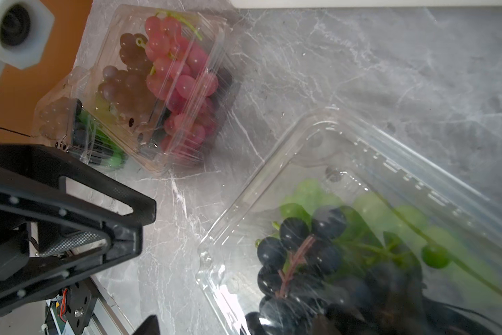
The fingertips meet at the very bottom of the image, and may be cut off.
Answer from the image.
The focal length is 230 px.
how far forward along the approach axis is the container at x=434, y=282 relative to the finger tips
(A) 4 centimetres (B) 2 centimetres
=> A
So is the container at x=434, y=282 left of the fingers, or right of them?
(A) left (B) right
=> B
